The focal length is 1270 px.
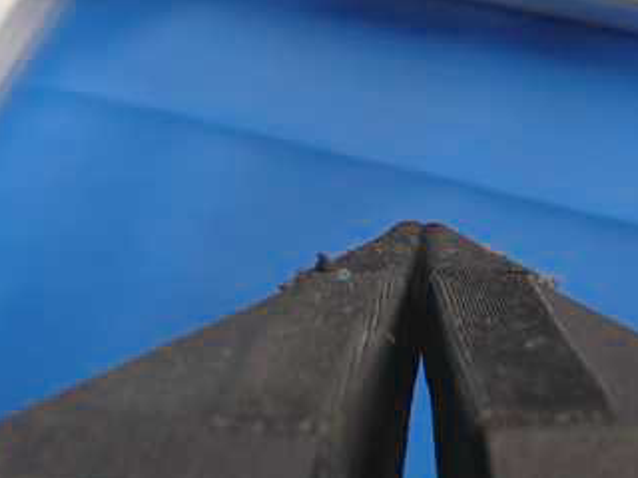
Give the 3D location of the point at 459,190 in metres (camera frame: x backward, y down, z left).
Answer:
(-0.297, -0.011, -0.033)

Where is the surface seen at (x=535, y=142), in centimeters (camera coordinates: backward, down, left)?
(-30.7, -2.4, -5.3)

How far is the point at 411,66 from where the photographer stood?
1.052 feet

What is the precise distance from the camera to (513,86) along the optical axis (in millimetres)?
318

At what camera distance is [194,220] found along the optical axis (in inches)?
11.35

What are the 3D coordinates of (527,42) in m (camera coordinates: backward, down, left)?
(-0.328, -0.051, -0.054)

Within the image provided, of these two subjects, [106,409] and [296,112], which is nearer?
[106,409]

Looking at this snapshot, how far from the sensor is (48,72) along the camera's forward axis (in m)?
0.313

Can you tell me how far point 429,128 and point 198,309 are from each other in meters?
0.075

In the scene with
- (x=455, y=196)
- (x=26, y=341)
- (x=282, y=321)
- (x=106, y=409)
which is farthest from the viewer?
(x=455, y=196)

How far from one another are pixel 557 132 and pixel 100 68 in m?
0.113

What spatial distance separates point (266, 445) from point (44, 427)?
14mm

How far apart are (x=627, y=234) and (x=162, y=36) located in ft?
0.413

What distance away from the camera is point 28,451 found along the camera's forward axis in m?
0.076

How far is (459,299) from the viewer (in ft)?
0.379

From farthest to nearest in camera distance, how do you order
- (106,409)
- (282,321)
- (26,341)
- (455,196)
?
(455,196)
(26,341)
(282,321)
(106,409)

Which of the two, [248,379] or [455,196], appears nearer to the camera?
[248,379]

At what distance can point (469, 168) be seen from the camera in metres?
0.301

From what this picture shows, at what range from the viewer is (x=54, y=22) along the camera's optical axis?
322 millimetres

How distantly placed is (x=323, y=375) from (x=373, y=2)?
10.02 inches

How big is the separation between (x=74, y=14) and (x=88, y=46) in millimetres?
11

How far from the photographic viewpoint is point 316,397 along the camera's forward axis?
8.5cm

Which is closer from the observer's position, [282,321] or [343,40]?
[282,321]
